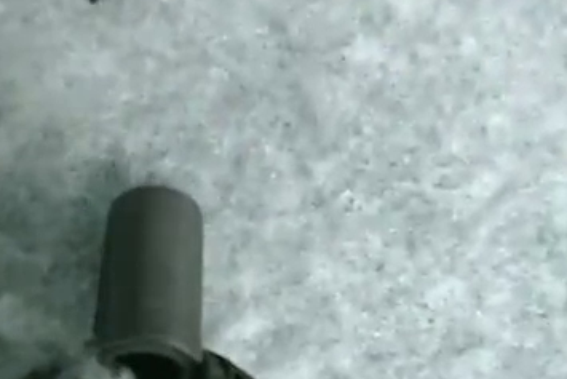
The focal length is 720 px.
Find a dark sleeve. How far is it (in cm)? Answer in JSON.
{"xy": [150, 275], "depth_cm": 11.2}
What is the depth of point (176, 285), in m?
0.113
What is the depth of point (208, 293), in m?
0.141
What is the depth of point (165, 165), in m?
0.144
